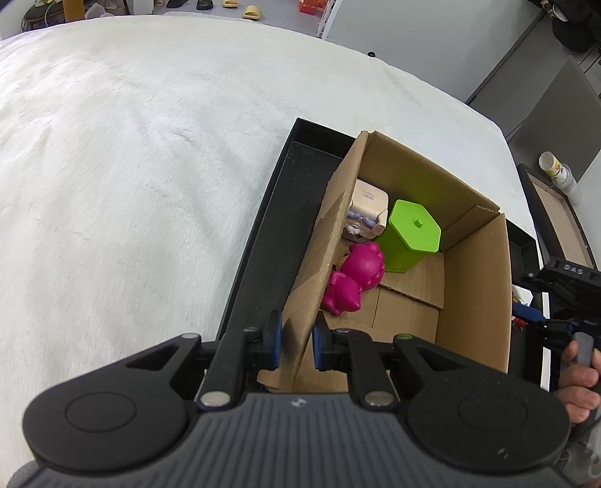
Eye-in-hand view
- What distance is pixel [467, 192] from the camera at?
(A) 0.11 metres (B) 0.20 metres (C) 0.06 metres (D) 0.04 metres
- (B) 0.20 metres
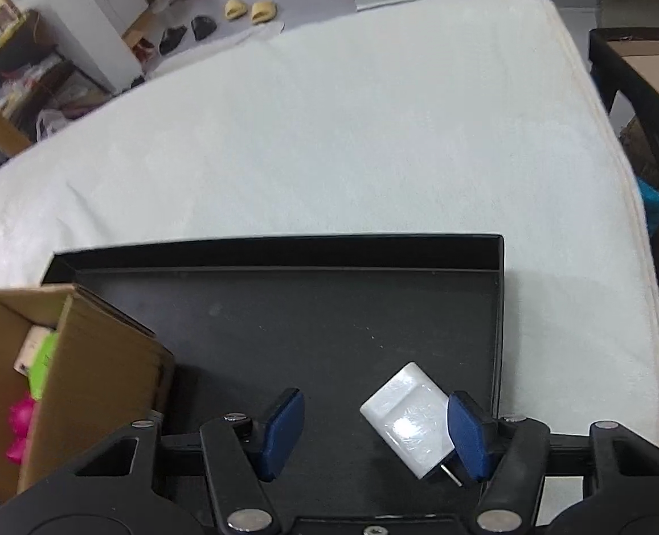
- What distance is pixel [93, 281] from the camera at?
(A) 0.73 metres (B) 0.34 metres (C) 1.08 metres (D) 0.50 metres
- (B) 0.34 metres
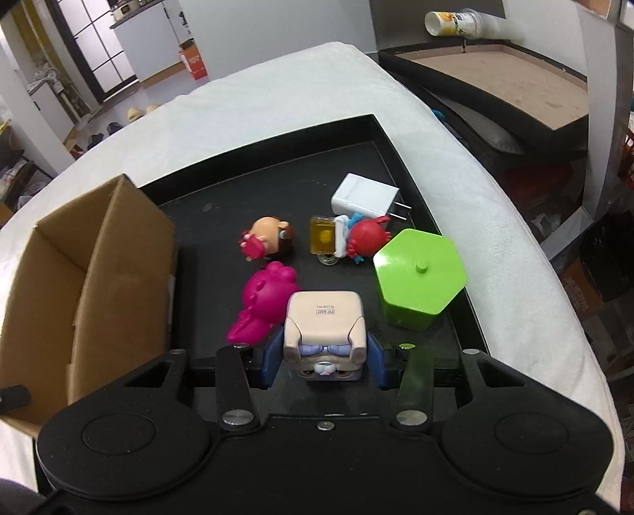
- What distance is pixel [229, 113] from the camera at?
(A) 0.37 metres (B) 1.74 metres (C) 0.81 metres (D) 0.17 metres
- (A) 0.37 metres
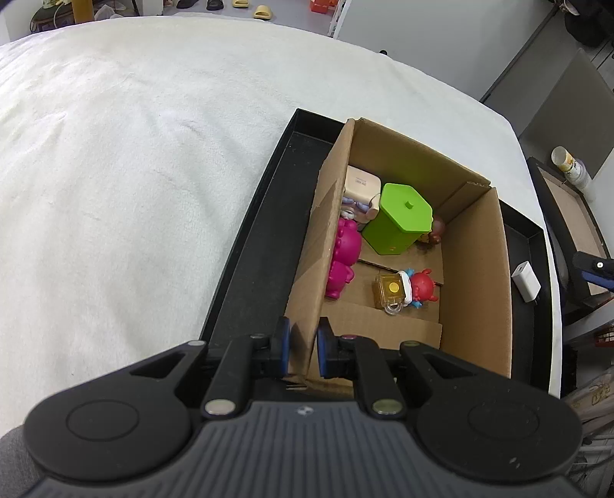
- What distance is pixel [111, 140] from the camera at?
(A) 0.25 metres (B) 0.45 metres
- (A) 0.25 metres
